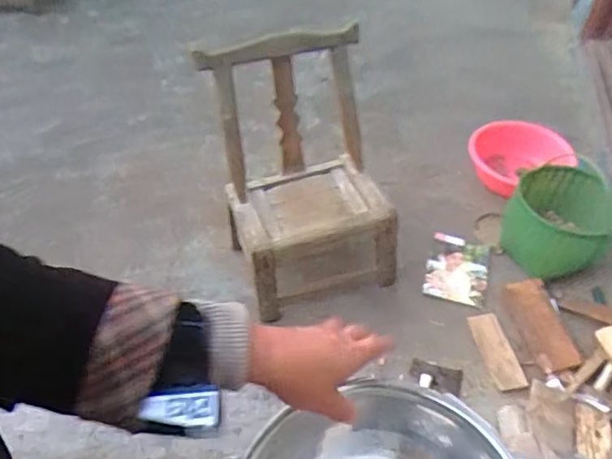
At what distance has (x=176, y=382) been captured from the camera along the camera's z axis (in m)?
0.401

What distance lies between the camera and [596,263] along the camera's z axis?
1839mm

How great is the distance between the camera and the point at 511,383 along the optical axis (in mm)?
1557

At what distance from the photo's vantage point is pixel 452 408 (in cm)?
51.0

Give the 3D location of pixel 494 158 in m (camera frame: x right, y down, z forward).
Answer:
(0.760, -0.286, 2.211)

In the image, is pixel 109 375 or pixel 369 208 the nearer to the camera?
pixel 109 375

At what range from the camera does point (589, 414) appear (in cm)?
146.6

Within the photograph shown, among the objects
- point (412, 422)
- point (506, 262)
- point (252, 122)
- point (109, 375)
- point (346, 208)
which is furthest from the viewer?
point (252, 122)

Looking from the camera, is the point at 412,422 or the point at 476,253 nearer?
the point at 412,422

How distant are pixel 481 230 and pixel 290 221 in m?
0.821

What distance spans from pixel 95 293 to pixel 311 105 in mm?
1918

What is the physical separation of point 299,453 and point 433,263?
1.455 m

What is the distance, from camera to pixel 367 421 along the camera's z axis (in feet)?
1.742

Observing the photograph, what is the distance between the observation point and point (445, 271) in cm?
188.4

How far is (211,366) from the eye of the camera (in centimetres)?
41.1

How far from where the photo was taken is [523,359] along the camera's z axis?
164.8 centimetres

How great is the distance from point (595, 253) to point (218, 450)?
49.05 inches

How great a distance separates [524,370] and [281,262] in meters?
0.794

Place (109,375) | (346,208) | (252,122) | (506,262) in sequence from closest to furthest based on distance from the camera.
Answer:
(109,375), (346,208), (506,262), (252,122)

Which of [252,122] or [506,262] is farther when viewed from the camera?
[252,122]

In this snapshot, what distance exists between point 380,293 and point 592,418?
2.317 ft

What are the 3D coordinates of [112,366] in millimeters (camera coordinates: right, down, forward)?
(-134, 96, 381)

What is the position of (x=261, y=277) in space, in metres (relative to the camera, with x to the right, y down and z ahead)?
(-0.128, 0.140, 1.592)
